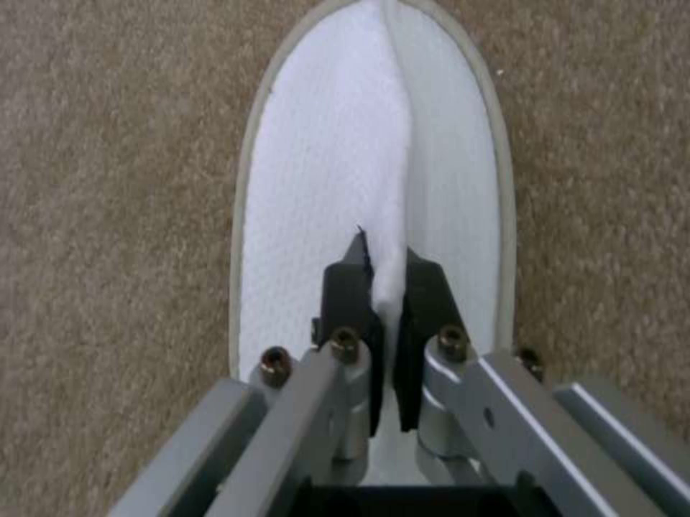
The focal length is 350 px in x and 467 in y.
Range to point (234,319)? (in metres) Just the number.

0.141

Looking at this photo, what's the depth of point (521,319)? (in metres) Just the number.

0.125

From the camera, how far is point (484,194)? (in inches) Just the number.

5.4

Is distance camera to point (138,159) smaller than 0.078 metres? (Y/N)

N

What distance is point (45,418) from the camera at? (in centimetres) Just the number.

14.3

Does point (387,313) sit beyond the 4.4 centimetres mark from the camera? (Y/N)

Y

